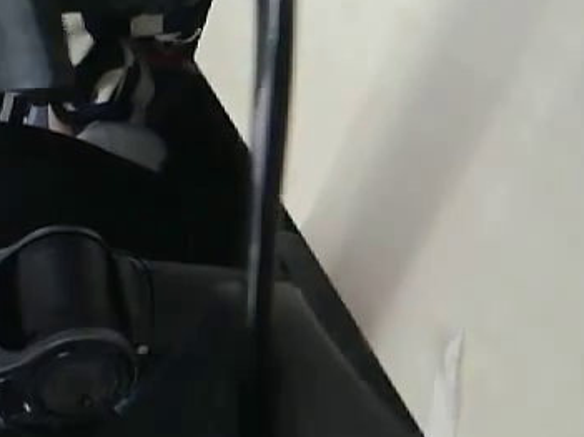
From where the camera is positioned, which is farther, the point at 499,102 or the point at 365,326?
the point at 365,326

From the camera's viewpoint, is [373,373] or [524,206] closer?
[524,206]

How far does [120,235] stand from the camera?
3.577 ft

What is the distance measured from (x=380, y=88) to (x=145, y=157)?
80.2 cm

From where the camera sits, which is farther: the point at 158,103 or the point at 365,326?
the point at 158,103

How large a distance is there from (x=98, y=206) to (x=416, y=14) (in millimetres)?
713

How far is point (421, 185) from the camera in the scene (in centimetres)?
42.8

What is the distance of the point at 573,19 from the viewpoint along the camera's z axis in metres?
0.350

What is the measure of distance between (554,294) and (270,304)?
26.0 centimetres

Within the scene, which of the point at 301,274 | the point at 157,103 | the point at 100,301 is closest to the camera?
the point at 100,301

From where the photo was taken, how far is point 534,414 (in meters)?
0.346

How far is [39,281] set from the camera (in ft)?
1.395

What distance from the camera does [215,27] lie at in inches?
28.93

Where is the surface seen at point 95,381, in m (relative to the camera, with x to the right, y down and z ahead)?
(-0.102, 0.084, 0.430)

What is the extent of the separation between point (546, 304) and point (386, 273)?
11.3 centimetres

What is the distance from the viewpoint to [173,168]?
1252mm

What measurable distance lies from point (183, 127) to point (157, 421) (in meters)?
1.257

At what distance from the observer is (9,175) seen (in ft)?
3.320

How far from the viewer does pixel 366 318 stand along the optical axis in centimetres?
45.8

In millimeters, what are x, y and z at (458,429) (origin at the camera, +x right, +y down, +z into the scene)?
(73, 93, 384)

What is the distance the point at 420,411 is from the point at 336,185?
0.150 metres

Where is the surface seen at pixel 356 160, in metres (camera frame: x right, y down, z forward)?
(0.038, -0.034, 0.487)

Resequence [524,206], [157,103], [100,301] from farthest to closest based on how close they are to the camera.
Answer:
[157,103] > [100,301] > [524,206]
